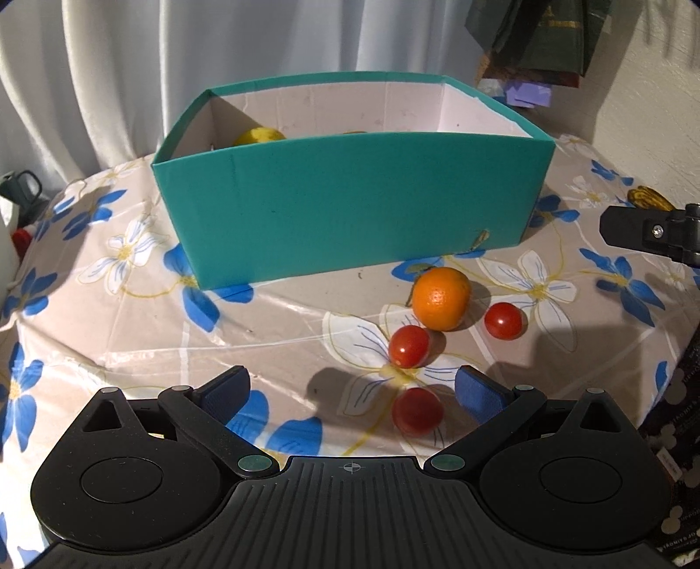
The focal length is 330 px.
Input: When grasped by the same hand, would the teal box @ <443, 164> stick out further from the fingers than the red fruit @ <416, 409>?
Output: yes
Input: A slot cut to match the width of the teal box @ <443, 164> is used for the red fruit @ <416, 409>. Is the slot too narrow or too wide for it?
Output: too wide
